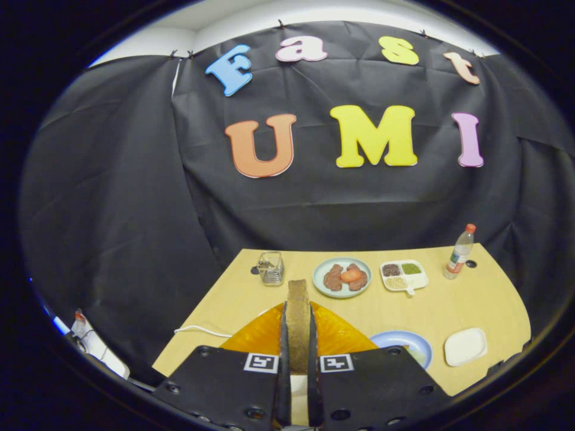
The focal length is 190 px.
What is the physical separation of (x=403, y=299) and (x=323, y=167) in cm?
65.4

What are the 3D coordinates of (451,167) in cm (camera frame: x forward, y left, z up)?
(61.2, -73.6, 26.4)

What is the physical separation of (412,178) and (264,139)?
26.65 inches

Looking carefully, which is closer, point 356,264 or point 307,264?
point 356,264

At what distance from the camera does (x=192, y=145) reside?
795 millimetres

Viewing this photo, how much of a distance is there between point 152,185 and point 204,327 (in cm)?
69.5

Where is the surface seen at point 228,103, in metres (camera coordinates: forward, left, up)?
(0.731, 0.294, 0.602)

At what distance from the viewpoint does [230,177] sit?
2.805 ft

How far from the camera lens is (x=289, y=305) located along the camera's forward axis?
123mm

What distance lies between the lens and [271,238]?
3.052 ft

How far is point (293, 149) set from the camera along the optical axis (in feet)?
2.544

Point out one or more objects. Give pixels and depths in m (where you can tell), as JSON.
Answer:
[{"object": "table", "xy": [456, 299], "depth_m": 0.371}, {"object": "bread slice", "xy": [297, 311], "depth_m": 0.116}, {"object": "glass jar", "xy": [271, 267]}, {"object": "divided tray", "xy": [403, 275], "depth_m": 0.543}, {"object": "plate", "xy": [342, 277], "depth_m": 0.596}, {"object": "bottle", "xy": [460, 251], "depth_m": 0.422}]

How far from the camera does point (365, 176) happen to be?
75.9cm

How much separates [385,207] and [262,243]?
0.620 meters

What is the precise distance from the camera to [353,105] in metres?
0.641

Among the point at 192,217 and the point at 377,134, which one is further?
the point at 192,217

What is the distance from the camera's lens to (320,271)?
2.142 feet
